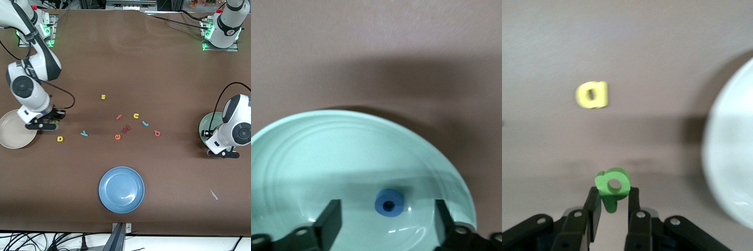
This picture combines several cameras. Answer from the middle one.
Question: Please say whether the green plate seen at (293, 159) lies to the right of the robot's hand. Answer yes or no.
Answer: No

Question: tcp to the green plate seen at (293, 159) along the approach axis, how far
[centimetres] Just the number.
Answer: 0.8

